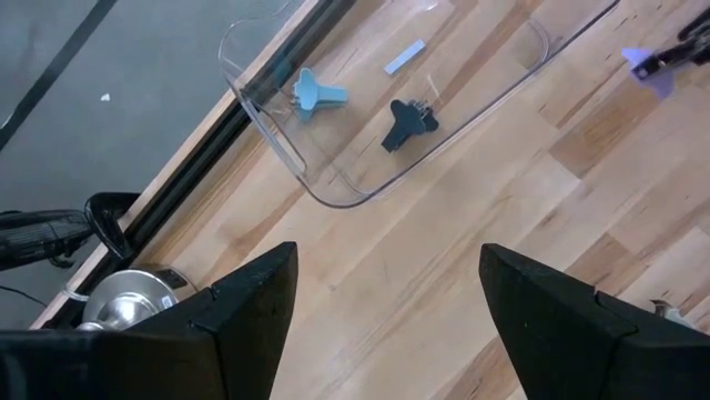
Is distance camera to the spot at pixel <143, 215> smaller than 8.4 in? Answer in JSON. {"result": false}
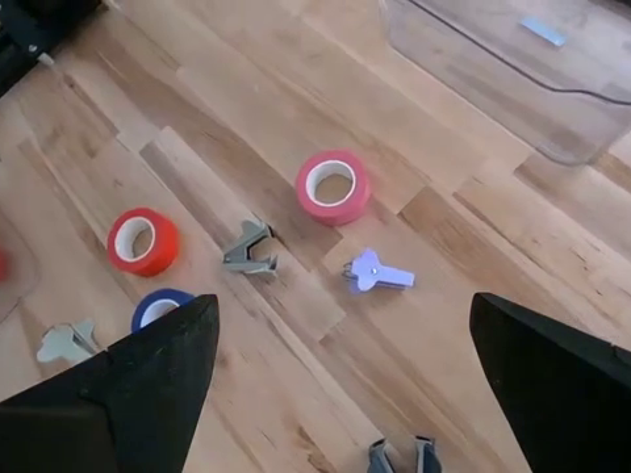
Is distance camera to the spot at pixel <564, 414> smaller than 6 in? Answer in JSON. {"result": true}
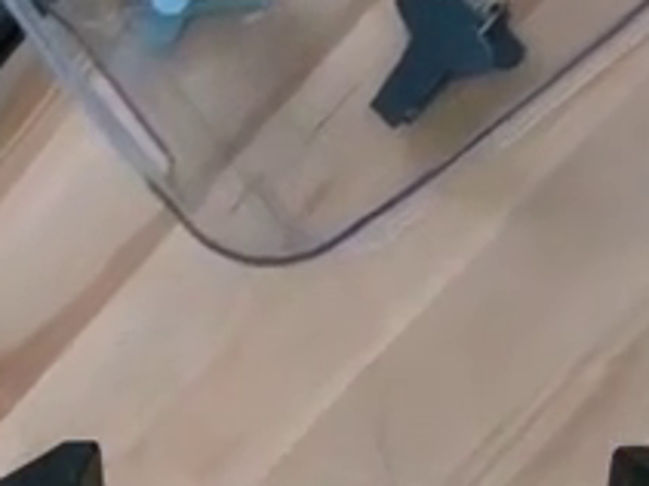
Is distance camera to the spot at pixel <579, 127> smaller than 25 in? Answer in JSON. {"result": true}
